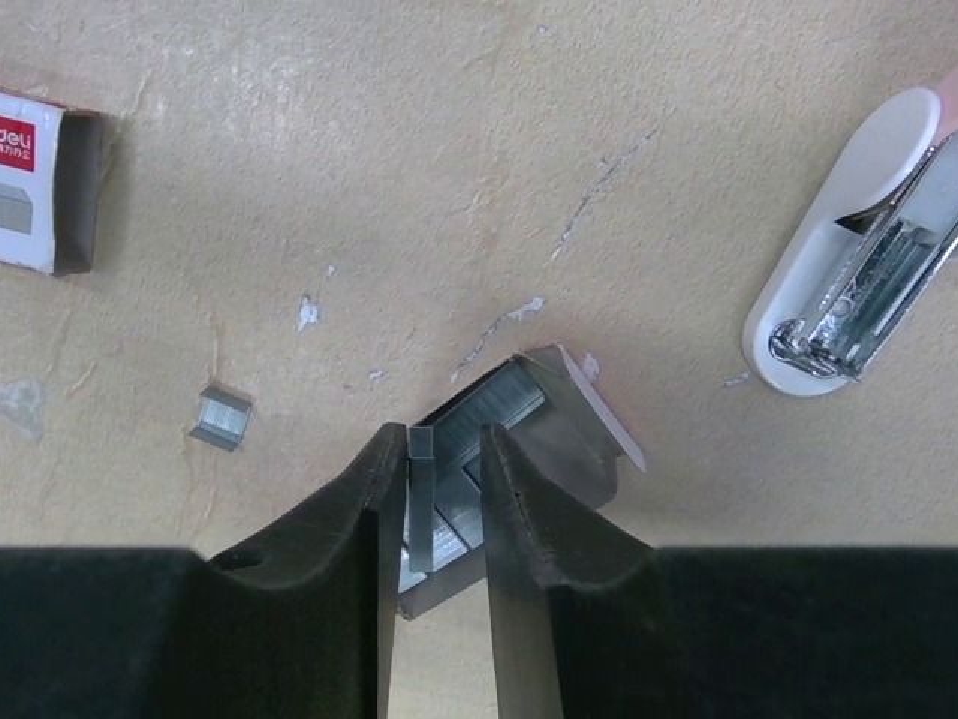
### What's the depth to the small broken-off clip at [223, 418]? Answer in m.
roughly 0.170 m

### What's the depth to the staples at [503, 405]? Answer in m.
roughly 0.150 m

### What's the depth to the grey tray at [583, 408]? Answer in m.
roughly 0.146 m

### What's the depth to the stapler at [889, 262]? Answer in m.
roughly 0.135 m

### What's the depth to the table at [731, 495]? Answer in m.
roughly 0.170 m

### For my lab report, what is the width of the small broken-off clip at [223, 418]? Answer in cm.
roughly 1.3 cm

